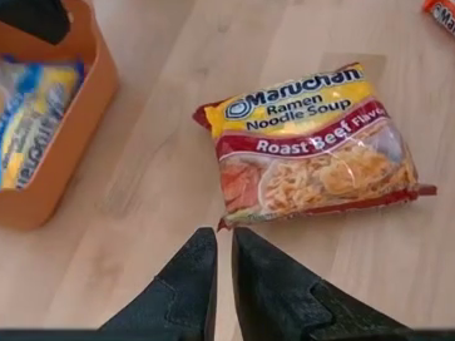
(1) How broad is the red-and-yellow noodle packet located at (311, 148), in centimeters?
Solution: 11.2
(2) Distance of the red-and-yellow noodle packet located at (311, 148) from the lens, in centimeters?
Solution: 25.8
